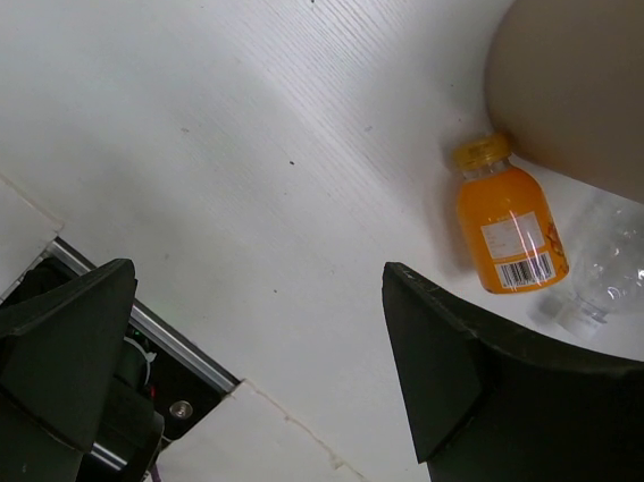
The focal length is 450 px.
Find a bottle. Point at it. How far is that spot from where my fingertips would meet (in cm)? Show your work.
Where the fingertips would meet: pixel (255, 271), depth: about 14.9 cm
Bottle: pixel (503, 213), depth: about 32.1 cm
Forward = object depth - fingertip depth = 32.1 - 14.9 = 17.2 cm
Right of the fingertips: about 17.3 cm
Down from the fingertips: about -2.2 cm
Distance = sqrt(forward^2 + right^2 + down^2) = sqrt(17.2^2 + 17.3^2 + (-2.2)^2) = 24.5 cm
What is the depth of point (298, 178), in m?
0.360
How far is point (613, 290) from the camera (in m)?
0.415
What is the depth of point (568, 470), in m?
0.060
